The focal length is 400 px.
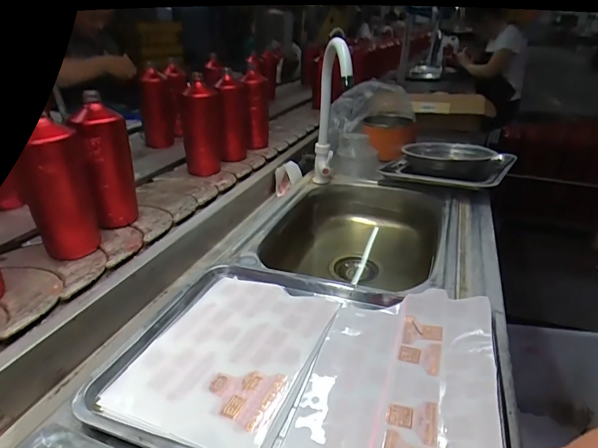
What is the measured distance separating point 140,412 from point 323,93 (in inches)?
25.68

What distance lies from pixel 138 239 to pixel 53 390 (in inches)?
9.76

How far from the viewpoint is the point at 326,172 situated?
0.889 metres

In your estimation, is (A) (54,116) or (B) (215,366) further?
(A) (54,116)

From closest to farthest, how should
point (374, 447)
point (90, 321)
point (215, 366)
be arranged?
point (374, 447), point (215, 366), point (90, 321)

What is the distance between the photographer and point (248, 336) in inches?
18.86

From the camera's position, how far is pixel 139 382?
0.416 meters

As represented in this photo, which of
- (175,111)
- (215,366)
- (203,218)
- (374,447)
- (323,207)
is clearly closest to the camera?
(374,447)

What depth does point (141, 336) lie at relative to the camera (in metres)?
0.463

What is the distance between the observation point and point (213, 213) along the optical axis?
2.303ft

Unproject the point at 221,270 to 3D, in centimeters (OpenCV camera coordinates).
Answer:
(-11.3, 6.8, 58.8)

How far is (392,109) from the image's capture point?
121.9cm

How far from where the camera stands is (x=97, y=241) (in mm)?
625

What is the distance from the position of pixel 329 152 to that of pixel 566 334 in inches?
33.39

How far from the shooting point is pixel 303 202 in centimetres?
91.2

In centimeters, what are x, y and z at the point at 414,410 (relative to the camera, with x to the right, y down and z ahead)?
(10.9, 17.6, 38.2)

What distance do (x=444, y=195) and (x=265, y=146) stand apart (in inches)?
19.30

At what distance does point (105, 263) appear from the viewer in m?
0.572

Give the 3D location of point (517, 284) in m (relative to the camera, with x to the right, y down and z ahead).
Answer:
(0.916, 0.255, 1.697)

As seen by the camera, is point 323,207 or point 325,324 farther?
point 323,207

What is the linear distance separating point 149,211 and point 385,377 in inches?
20.52

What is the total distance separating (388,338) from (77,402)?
325 mm

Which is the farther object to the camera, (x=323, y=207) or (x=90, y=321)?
(x=323, y=207)
